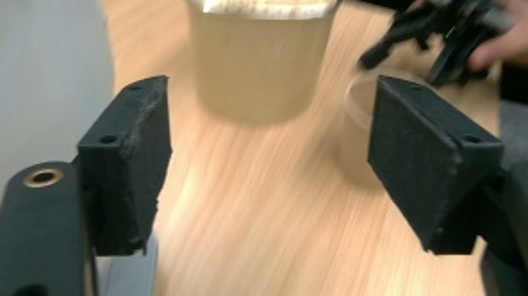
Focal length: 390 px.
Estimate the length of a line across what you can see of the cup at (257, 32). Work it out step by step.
Real size ~ 12.1 cm
Opposite edges: (191, 32), (329, 32)
Apparent size = 329 - 191 = 138 px
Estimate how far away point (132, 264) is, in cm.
25.2
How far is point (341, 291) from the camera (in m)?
0.276
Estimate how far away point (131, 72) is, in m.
0.454
